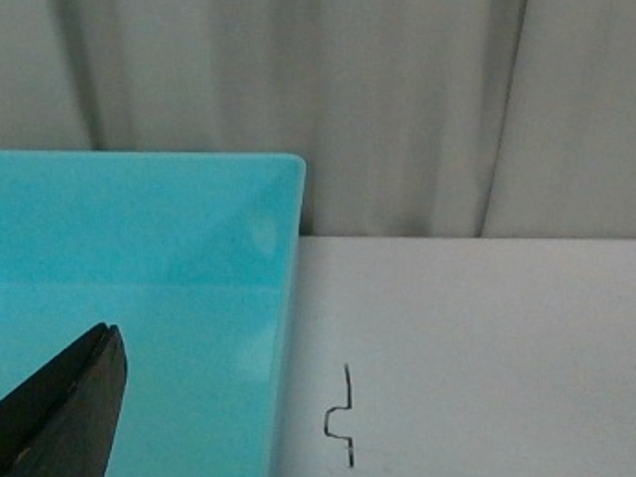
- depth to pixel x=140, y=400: 0.424 m
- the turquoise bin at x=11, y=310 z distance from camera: 0.485 m
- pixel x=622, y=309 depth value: 0.492 m
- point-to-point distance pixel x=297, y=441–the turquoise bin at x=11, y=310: 0.212 m
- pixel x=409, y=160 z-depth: 0.515 m
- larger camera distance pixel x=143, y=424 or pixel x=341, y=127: pixel x=341, y=127
